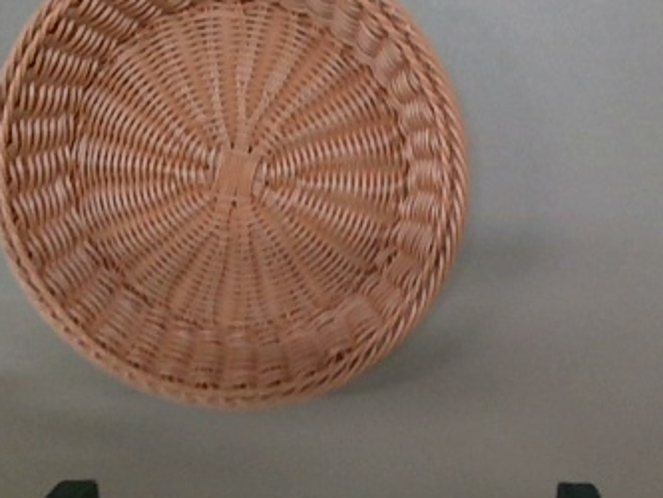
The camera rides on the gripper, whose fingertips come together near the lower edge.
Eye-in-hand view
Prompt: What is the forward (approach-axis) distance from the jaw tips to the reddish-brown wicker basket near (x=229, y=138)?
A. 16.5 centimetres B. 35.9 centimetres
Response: B

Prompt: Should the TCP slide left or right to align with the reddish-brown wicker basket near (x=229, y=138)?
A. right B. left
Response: B

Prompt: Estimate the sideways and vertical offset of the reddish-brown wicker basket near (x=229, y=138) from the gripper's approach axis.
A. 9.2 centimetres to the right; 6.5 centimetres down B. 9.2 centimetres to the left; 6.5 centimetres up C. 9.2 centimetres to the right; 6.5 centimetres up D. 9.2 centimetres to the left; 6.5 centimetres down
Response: B

